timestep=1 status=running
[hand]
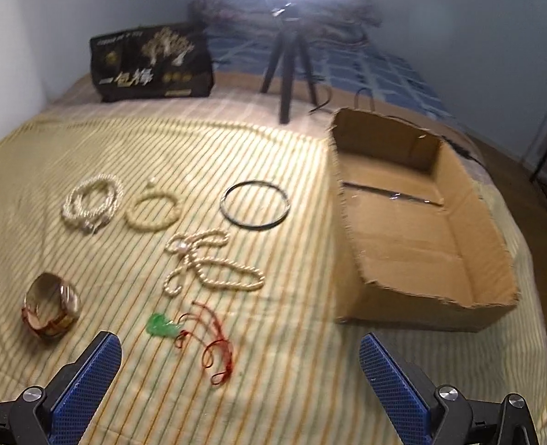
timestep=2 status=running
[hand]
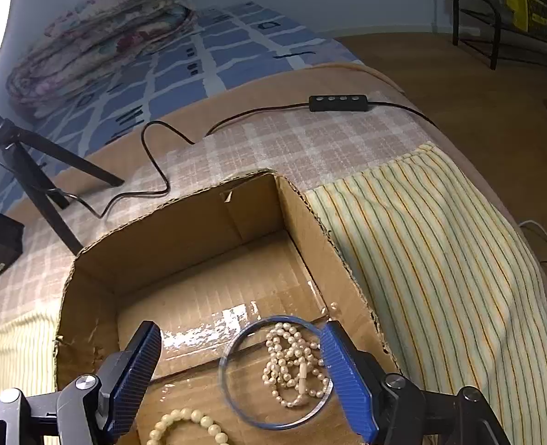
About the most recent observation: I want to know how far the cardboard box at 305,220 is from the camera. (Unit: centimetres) 15.8 centimeters
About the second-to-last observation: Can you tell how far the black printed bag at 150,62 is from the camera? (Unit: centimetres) 42.7 centimeters
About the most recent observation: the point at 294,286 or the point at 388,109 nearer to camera the point at 294,286
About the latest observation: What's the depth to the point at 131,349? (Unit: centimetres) 8.4 centimeters
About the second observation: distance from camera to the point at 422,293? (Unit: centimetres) 16.7 centimeters
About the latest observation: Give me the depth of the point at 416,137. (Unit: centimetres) 25.8 centimeters
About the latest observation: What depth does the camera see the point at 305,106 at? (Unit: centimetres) 32.7 centimeters
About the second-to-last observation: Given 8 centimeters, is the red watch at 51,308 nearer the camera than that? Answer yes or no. no
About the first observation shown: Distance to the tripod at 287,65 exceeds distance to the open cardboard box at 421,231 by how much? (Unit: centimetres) 11.4 centimeters
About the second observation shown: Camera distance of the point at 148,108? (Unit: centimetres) 46.8 centimeters
